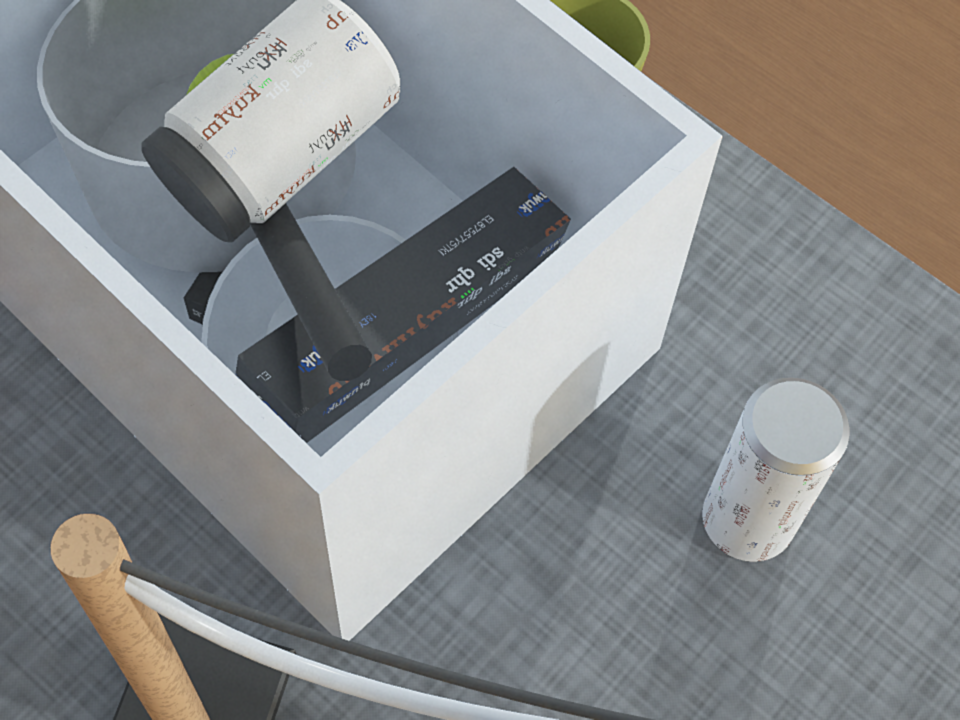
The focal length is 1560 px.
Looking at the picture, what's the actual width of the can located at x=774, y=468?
It's about 2.0 in across.
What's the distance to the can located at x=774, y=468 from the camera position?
30.1 in or so.
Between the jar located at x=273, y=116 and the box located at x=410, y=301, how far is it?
roughly 4.8 in
